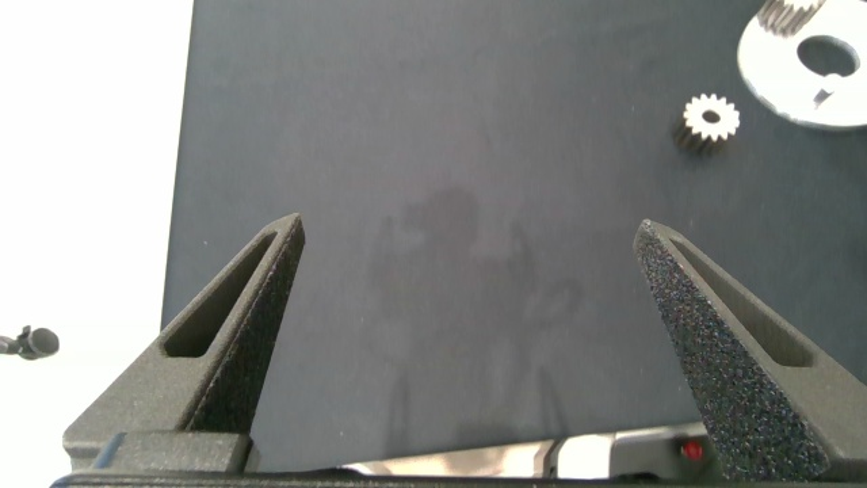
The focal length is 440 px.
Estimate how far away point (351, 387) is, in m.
0.336
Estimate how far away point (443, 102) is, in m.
0.415
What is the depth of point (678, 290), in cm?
10.4
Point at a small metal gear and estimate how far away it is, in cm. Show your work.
Pixel: (709, 124)
Edges: (696, 152), (719, 98)
Apparent size = sqrt((719 - 696)^2 + (152 - 98)^2) = 59 px
True size ≈ 4.6 cm
Depth = focal length * true size / apparent size = 440 * 4.6 / 59 = 34.3 cm
